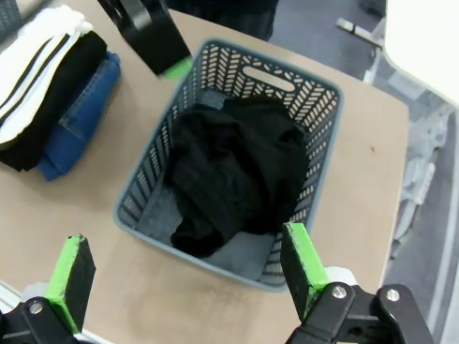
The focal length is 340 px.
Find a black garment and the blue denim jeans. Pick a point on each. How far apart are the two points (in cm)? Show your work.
Black garment: at (238, 160), depth ≈ 40.6 cm
Blue denim jeans: at (72, 135), depth ≈ 48.8 cm
Offset in the image plane ≈ 24.1 cm
Depth offset = 48.8 − 40.6 = 8.2 cm
Total distance = √(offset in the image plane² + depth offset²) = √(24.1² + 8.2²) = 25.5 cm
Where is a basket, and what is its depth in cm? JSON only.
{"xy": [226, 69], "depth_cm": 53.2}
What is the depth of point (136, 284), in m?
0.46
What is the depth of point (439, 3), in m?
0.81
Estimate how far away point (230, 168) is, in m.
0.40
